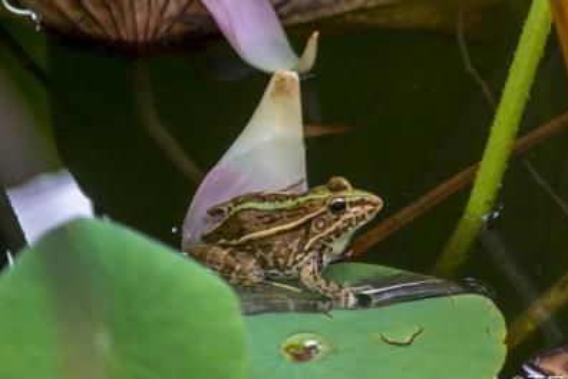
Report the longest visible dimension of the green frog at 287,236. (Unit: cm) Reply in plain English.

Tip to tip, the green frog at 287,236 measures about 6.5 cm.

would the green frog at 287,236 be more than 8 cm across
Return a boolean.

false

